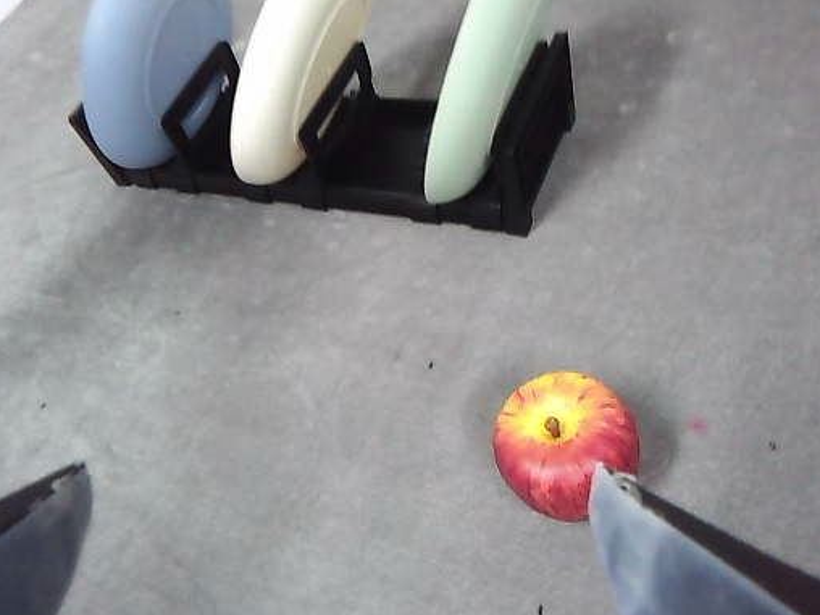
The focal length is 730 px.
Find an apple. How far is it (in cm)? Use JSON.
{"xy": [562, 425], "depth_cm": 36.1}
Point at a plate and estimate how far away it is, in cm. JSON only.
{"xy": [160, 13], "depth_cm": 53.0}
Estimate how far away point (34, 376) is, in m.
0.580
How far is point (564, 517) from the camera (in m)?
0.366
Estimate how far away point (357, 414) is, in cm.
46.9
